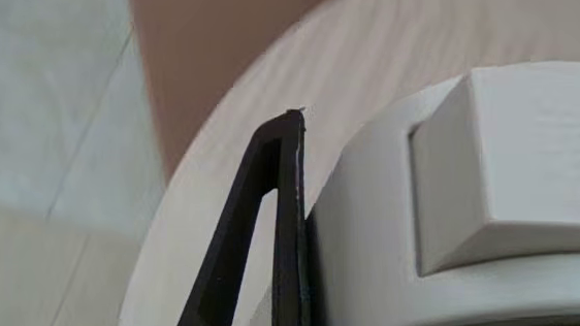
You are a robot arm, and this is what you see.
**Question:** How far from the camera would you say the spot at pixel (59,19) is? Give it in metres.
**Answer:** approximately 1.39 m

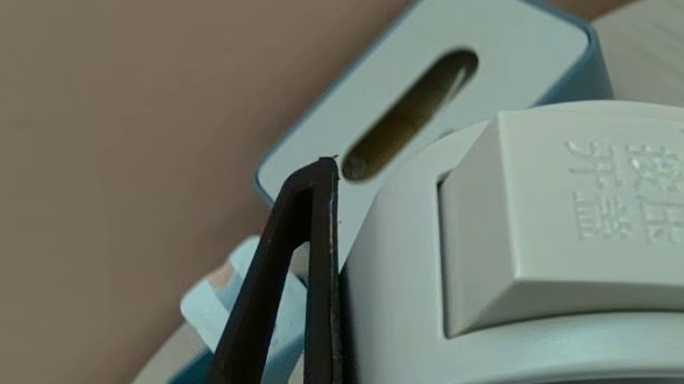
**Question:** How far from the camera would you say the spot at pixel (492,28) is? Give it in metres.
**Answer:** approximately 0.41 m

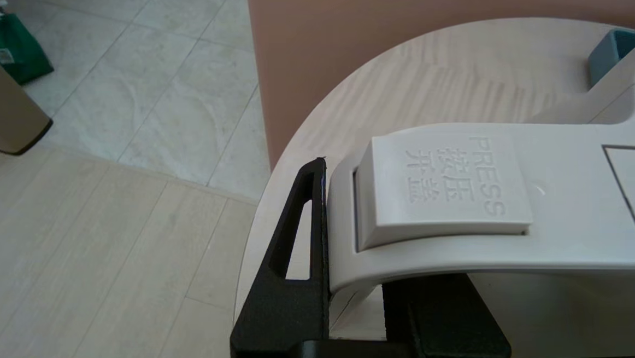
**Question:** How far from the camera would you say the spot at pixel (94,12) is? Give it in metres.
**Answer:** approximately 1.49 m

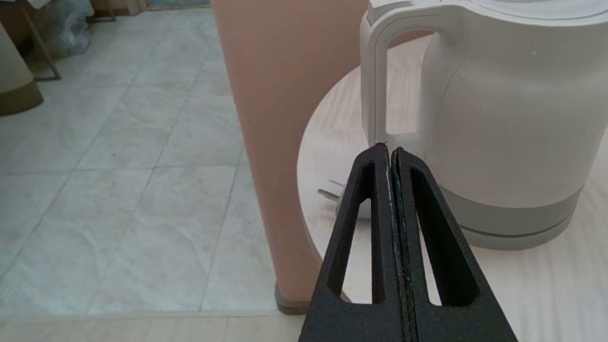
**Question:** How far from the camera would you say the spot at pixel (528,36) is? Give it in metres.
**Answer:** approximately 0.27 m

